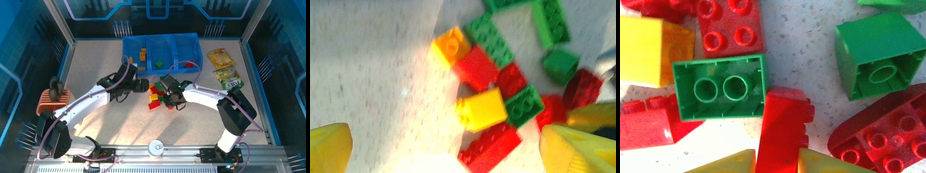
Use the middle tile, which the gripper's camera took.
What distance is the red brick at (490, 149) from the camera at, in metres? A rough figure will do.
0.22 m, roughly.

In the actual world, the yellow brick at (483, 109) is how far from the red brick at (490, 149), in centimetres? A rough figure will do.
approx 4 cm

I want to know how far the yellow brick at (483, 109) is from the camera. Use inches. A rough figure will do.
It's about 9 in away.

